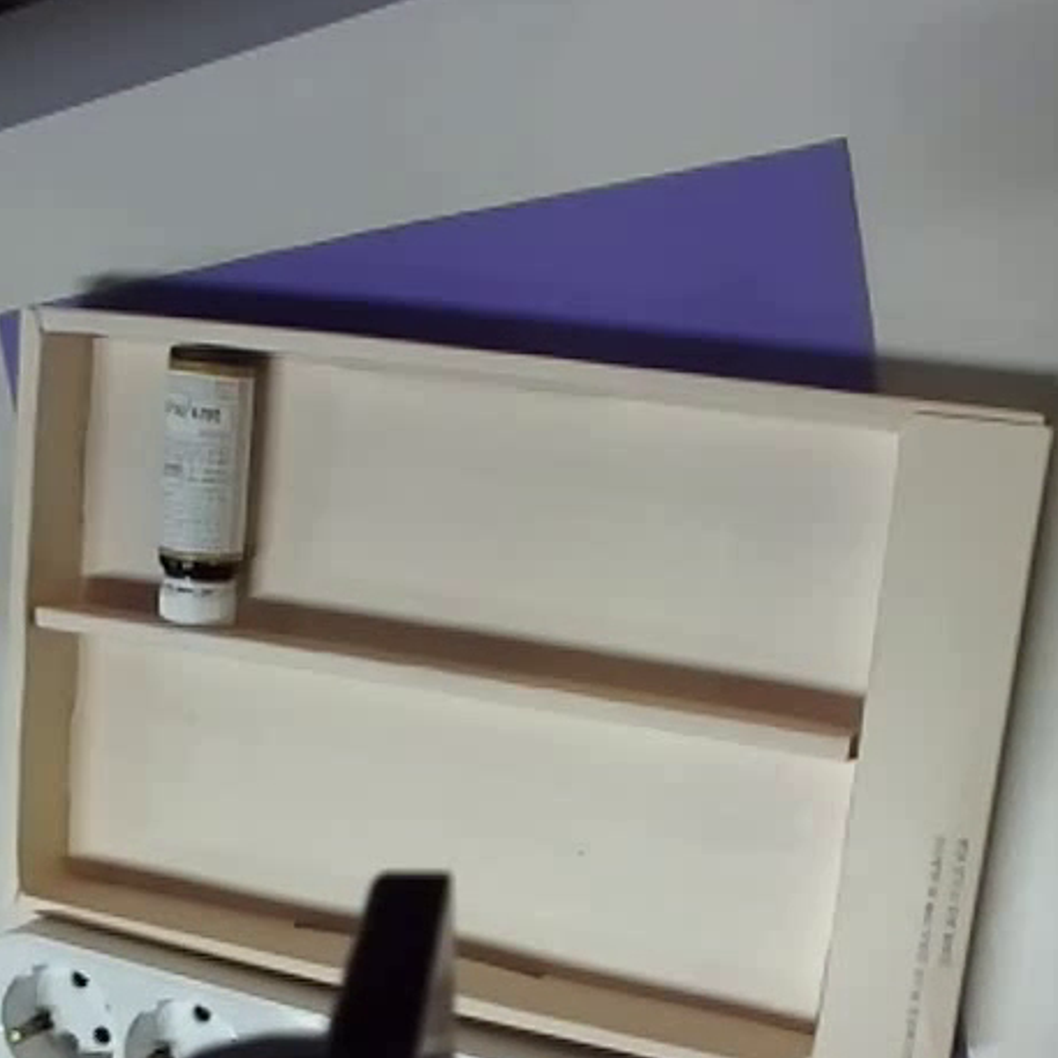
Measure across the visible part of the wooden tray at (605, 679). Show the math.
True span ~ 28.3 cm
Opposite edges: (16, 614), (995, 769)
Span in pixels = sqrt((995 - 16)**2 + (769 - 614)**2) = 991 px
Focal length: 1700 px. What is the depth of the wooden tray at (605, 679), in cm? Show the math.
Distance = focal length * true span / span in pixels = 1700 * 28.3 / 991 = 48.5 cm
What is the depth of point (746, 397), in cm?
43.5
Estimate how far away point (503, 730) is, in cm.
48.5
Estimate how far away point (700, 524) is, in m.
0.460
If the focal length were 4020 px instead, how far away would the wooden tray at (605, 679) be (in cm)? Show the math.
Distance = focal length * true span / span in pixels = 4020 * 28.3 / 991 = 114.8 cm
